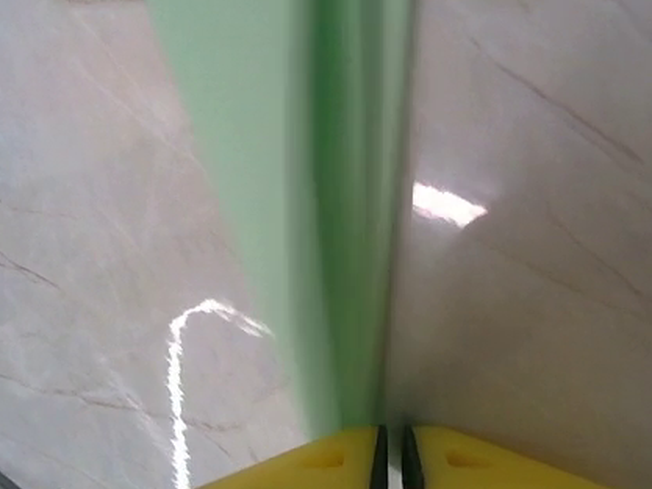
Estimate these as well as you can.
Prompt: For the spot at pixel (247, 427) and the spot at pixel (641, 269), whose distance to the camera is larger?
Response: The spot at pixel (247, 427).

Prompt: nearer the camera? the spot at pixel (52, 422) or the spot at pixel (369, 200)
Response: The spot at pixel (369, 200).

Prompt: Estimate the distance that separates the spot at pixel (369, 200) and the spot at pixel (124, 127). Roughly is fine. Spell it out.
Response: Five centimetres.

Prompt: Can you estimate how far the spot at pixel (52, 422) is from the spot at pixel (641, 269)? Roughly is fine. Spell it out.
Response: Sixteen centimetres.

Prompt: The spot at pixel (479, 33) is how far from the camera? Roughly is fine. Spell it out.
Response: Six centimetres.

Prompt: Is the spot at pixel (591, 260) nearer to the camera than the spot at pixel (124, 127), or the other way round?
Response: The spot at pixel (591, 260).

